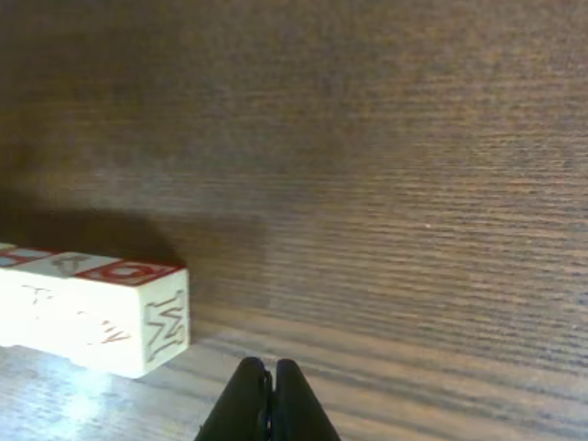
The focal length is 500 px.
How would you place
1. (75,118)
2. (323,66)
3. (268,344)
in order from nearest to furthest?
(323,66)
(268,344)
(75,118)

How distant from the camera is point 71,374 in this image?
0.21 meters

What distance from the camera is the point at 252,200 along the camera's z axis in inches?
6.54

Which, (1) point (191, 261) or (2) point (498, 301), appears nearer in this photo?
(2) point (498, 301)

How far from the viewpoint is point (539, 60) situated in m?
0.13

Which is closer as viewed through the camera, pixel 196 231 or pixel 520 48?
pixel 520 48

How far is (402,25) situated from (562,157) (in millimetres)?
56

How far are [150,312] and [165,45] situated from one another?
9.3 centimetres

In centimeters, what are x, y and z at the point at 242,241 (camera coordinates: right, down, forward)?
(-1.8, 0.7, 17.0)

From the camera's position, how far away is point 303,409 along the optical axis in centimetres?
7.2

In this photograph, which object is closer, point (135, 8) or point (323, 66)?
point (323, 66)

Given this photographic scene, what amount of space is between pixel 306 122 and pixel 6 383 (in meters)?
0.19

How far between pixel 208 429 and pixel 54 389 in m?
0.18

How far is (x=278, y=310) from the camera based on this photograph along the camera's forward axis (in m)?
0.17

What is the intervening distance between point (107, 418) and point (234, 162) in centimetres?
12.5

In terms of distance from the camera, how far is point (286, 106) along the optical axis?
15.7 centimetres

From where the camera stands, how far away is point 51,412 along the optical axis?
0.721 feet

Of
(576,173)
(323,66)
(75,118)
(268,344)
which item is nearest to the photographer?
(576,173)

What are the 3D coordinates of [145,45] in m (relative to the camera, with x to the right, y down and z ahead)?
(-0.054, -0.064, 0.174)

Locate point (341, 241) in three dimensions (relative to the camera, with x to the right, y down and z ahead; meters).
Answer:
(0.015, 0.007, 0.156)

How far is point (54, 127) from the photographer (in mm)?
196

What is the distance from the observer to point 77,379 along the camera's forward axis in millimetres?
210

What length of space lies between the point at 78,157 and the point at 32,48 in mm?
51
